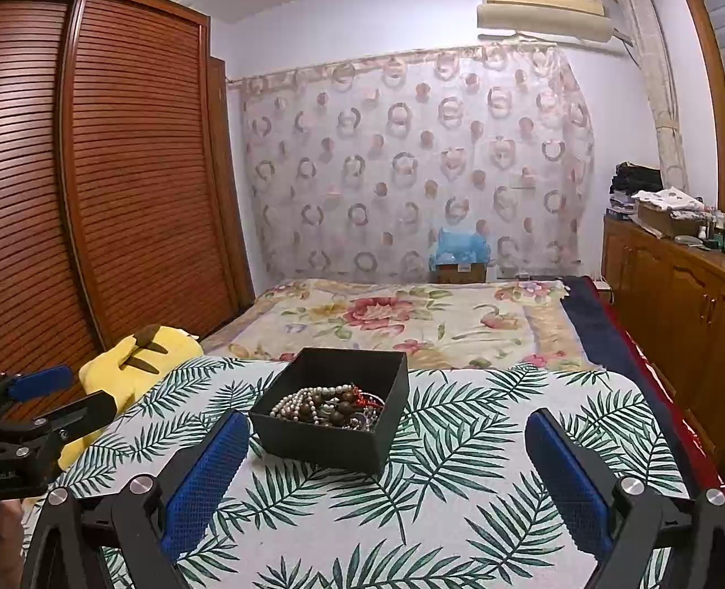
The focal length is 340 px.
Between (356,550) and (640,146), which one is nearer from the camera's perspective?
(356,550)

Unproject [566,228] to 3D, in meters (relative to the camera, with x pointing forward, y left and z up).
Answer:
(1.858, -1.266, 0.437)

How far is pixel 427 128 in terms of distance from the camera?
191.8 cm

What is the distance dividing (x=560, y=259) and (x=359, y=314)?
56.57 inches

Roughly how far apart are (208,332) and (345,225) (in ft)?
4.052

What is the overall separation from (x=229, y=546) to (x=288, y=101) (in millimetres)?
2406

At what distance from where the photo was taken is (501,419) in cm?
31.8

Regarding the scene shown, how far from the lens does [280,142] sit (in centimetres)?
213.7

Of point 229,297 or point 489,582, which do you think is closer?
point 489,582

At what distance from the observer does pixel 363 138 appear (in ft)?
6.645

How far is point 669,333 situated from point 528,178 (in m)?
1.224

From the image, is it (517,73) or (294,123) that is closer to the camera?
(517,73)

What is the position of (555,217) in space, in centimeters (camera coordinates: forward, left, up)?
(185.8, -118.7, 49.7)

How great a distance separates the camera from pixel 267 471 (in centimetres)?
29.5

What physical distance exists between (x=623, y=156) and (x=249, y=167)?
2.533 meters

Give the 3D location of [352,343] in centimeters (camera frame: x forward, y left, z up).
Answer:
(110.7, 3.2, -15.8)

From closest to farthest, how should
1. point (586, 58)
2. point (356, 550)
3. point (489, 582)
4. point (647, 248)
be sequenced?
point (489, 582) < point (356, 550) < point (647, 248) < point (586, 58)

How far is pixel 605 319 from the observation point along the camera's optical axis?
983 millimetres

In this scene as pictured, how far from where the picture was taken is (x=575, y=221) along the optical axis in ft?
5.990

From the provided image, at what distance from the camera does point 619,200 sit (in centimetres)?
161.4

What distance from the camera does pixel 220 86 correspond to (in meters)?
1.926

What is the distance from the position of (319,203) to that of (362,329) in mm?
1298

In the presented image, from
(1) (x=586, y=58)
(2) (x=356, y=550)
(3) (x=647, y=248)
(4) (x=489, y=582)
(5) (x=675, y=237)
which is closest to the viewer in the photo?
(4) (x=489, y=582)
